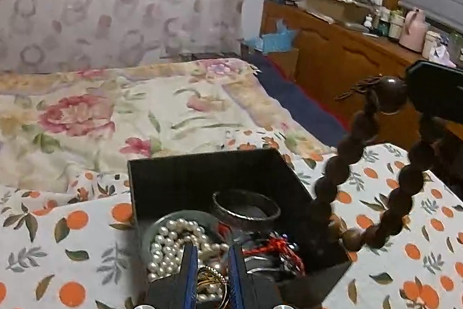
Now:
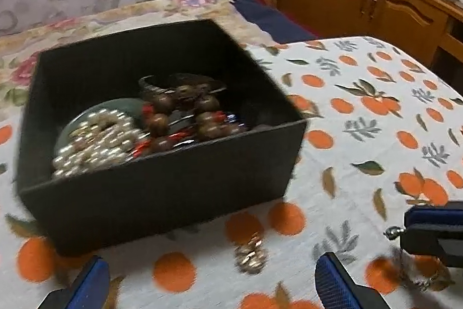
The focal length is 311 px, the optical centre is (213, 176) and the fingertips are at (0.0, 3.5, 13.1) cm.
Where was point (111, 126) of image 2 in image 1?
[189, 235]
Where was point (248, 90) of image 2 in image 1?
[297, 212]
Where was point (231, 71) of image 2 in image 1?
[283, 191]
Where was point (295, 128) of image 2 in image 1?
[344, 266]
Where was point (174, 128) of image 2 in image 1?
[244, 245]
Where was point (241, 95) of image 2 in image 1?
[290, 213]
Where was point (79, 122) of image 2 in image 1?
[160, 226]
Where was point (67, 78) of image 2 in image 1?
[149, 182]
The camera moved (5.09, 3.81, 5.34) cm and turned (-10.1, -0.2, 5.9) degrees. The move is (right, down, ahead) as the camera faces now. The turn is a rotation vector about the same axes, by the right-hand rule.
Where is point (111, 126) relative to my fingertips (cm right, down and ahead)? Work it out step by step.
Match in image 1: (189, 235)
Lens distortion: small
Corrected for the turn = (189, 235) rotated by (10.1, 0.2, -5.9) degrees = (194, 182)
Disparity in x = 194 - 111 = 83 px
Pixels from centre = 194 - 213 = -19 px
Depth = (focal length · move right - pixels from centre · move ahead) / disparity = (311 · 5.09 - (-19) · 5.34) / 83 = (1582.99 - (-101.46)) / 83 = 1684.45 / 83 = 20.3 cm
Right of the camera ≈ -7.0 cm
Down from the camera ≈ -3.4 cm
From the fingertips = (right, down, depth) - fingertips = (-7.0, -3.4, 20.3) - (0.0, 3.5, 13.1) = (-7.0, -6.9, 7.2) cm
Between the fingers? no
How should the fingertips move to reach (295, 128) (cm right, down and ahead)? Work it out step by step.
Match in image 1: (344, 266)
Lens distortion: too large to triangulate
Depth by eye ≈ 13.1 cm
Right of the camera ≈ 3.6 cm
Down from the camera ≈ -2.1 cm
From the fingertips = (right, down, depth) - fingertips = (3.6, -2.1, 13.1) - (0.0, 3.5, 13.1) = (3.6, -5.6, 0.0) cm
Between the fingers? no
